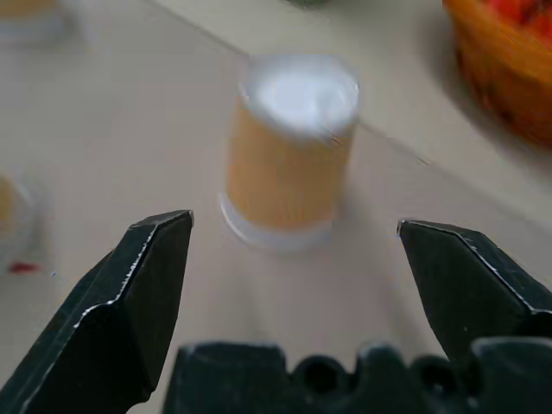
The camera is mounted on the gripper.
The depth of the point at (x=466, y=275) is 7.2 cm.
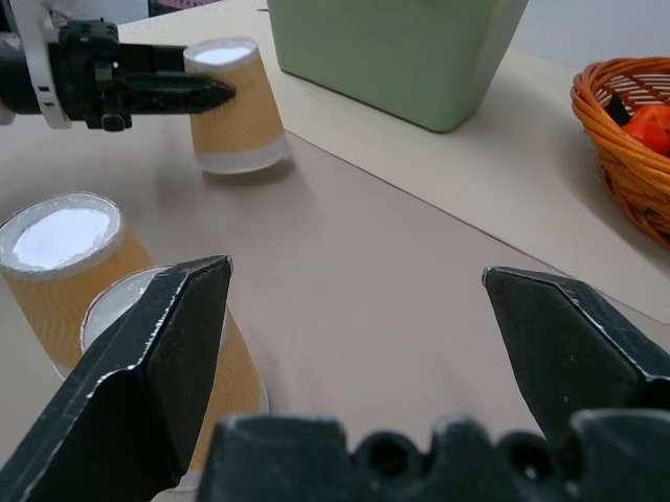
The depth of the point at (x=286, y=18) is 45.3 cm.
